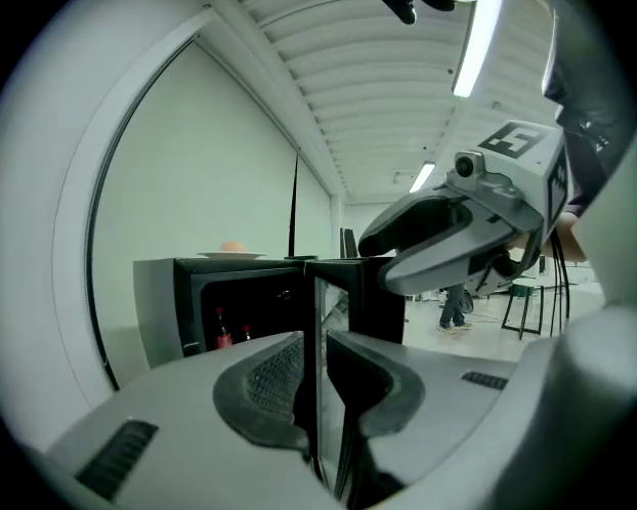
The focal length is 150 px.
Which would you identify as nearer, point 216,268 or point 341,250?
point 216,268

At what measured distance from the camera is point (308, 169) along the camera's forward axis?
92.85 inches

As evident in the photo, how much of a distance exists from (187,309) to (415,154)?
338.0 cm

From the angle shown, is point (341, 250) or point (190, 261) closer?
point (190, 261)

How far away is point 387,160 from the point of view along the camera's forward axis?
2.54 metres

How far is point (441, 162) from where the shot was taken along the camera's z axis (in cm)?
214.5

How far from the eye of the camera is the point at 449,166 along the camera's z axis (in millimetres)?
2340

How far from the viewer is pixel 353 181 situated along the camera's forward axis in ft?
11.53

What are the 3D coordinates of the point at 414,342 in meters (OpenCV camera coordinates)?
(1.272, 1.162, 1.700)

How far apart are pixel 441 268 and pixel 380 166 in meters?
3.47

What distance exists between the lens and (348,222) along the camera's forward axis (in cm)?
443.0

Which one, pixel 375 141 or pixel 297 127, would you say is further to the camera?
pixel 375 141

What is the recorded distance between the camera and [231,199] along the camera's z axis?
0.99m

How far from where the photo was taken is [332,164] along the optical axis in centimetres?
272.1

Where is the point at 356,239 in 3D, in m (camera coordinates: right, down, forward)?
(1.090, -0.453, 4.312)

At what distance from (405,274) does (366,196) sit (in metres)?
4.68

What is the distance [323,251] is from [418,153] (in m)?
2.56

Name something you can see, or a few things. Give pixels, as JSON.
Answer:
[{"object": "person", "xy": [455, 302]}, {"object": "plate", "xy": [231, 255]}]
